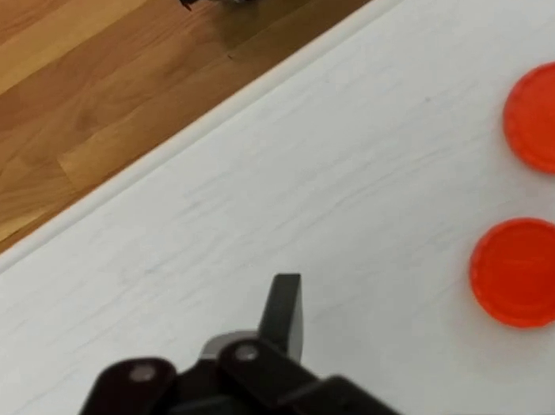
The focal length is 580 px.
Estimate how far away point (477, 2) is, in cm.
16.4
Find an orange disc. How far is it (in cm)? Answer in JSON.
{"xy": [526, 272], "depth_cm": 16.6}
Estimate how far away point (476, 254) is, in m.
0.167
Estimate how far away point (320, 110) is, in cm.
16.9
